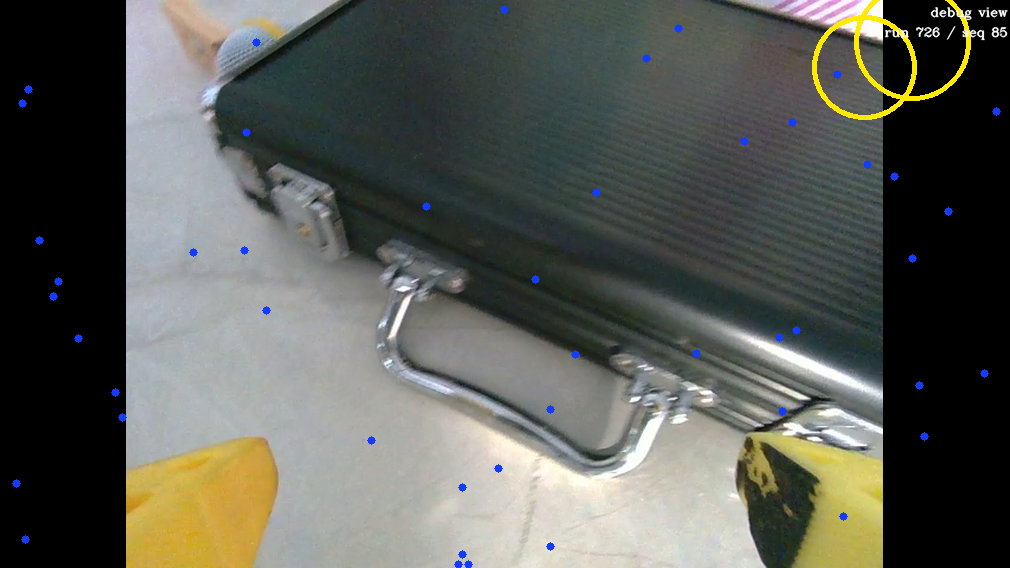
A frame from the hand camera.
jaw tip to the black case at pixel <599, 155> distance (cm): 10.9
